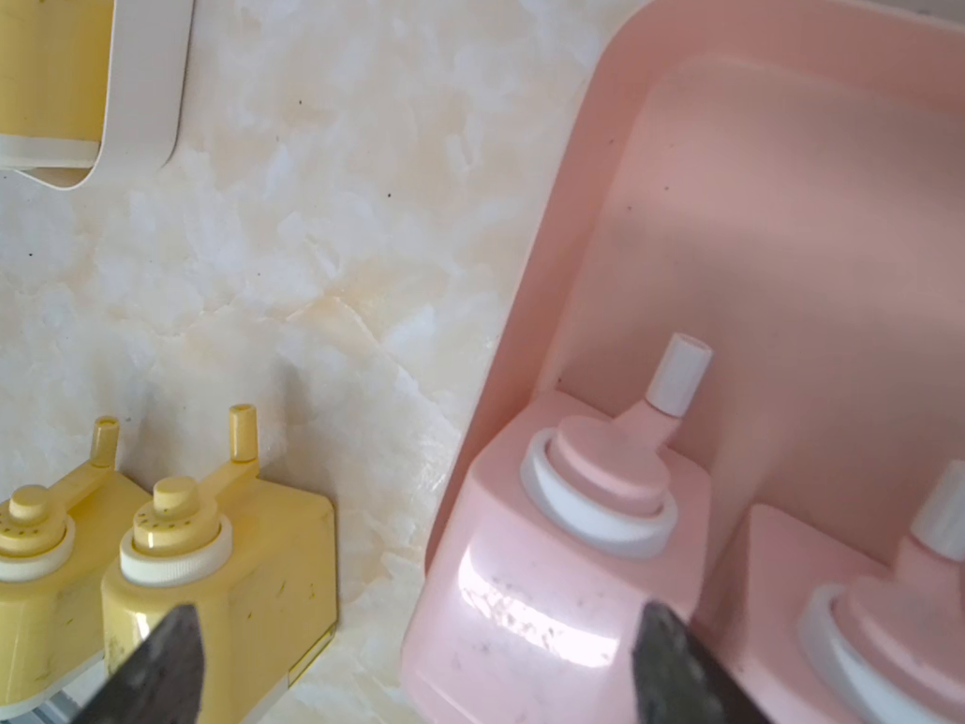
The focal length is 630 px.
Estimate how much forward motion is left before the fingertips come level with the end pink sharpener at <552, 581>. 3 cm
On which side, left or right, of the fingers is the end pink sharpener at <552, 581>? Right
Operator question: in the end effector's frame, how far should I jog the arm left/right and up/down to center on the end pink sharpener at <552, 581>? 3 cm right, 2 cm down
